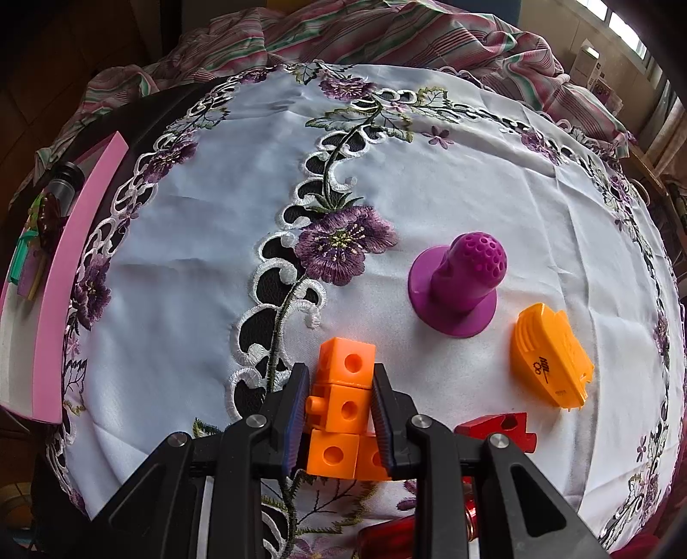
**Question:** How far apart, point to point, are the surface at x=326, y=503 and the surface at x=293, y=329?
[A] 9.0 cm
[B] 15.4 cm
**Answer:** [A]

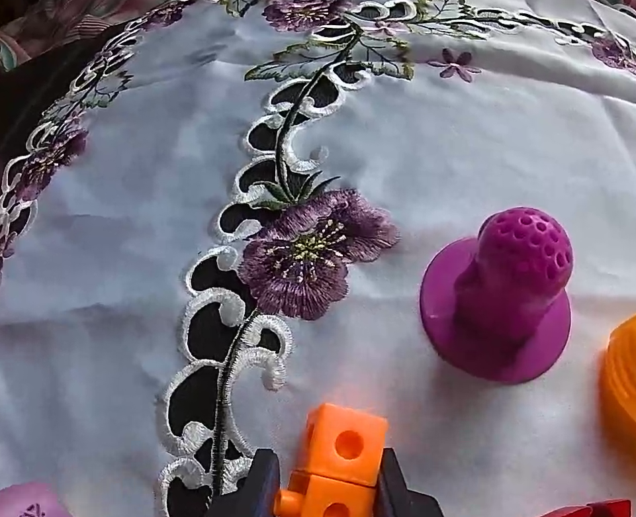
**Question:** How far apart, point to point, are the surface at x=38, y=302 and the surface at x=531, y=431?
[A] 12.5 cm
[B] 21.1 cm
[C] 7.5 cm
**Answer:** [B]

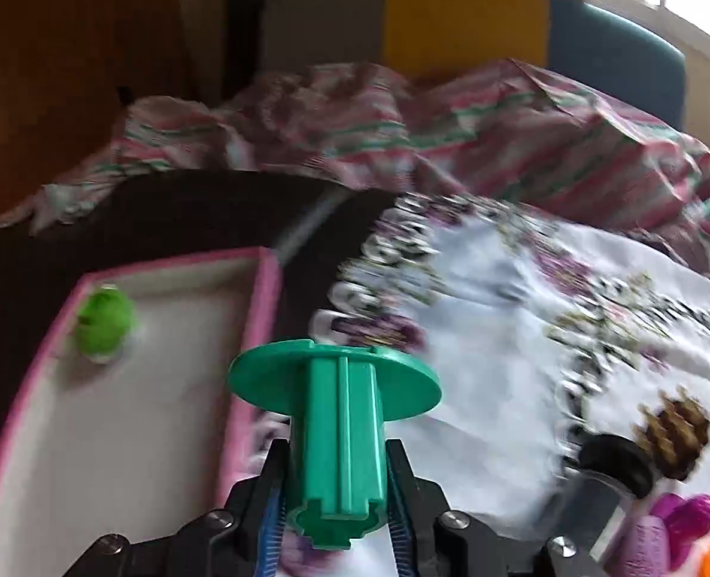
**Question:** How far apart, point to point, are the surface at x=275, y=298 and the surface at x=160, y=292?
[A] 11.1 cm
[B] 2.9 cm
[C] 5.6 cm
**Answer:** [A]

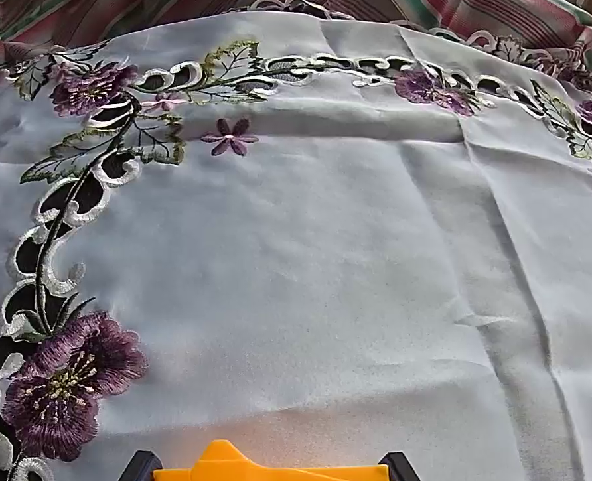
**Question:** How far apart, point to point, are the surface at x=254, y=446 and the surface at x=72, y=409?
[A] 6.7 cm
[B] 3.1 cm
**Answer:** [A]

